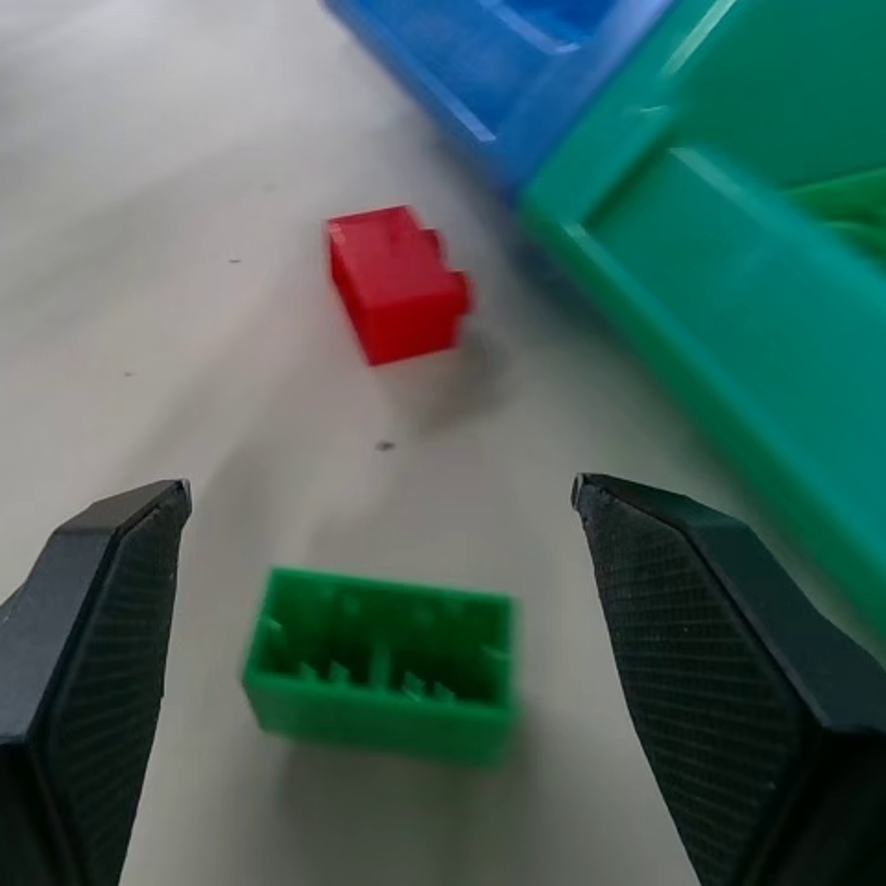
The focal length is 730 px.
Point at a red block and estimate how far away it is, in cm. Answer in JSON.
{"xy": [407, 303], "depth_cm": 14.4}
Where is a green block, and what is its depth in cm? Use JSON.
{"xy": [362, 663], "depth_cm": 10.2}
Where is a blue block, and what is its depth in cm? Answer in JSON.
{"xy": [541, 69], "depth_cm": 13.1}
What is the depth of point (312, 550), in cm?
12.8
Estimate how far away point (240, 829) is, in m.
0.10
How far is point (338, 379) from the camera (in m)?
0.16
